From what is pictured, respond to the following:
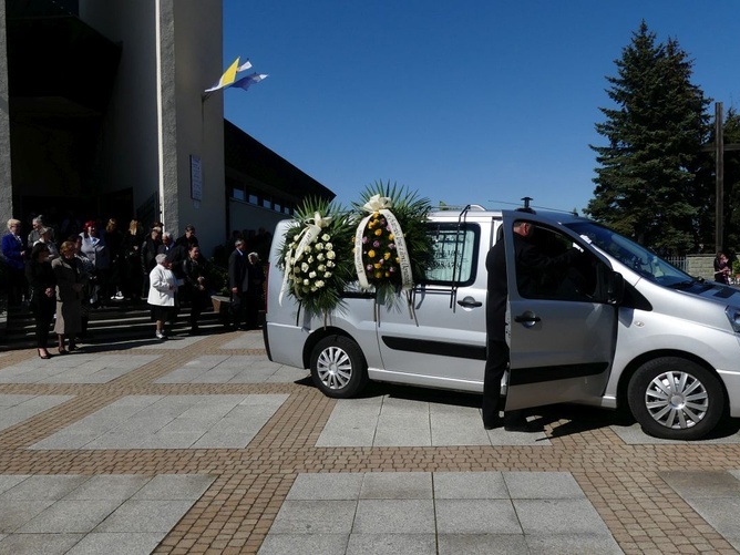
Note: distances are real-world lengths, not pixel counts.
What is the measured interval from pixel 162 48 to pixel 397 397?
39.3 feet

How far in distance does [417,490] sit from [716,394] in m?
2.58

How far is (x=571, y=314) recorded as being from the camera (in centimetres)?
549

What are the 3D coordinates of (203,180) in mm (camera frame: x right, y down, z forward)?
(-4438, -2593, 17508)

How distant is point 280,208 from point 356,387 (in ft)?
76.7

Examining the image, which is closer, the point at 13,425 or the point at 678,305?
the point at 678,305

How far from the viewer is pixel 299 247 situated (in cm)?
688

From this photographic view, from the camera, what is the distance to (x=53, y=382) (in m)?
8.50

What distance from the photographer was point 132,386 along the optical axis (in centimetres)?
821

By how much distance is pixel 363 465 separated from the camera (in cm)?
502

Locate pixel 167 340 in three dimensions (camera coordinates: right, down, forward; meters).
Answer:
(-3.77, 1.18, 12.25)

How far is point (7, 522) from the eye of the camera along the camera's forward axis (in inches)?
160

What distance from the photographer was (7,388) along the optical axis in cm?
821

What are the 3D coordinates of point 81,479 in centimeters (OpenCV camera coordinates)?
(-213, 148, 484)

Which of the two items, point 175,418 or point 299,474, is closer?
point 299,474

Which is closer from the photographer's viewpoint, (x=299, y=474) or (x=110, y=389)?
(x=299, y=474)

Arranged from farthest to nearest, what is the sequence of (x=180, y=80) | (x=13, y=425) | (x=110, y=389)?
1. (x=180, y=80)
2. (x=110, y=389)
3. (x=13, y=425)

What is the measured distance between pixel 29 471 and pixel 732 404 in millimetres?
5490

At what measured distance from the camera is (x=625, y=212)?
3796 cm

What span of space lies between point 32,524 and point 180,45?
14.2 m

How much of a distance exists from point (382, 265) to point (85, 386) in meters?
4.37

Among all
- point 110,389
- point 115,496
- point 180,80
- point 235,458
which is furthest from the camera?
point 180,80

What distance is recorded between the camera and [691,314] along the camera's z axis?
5.29 m
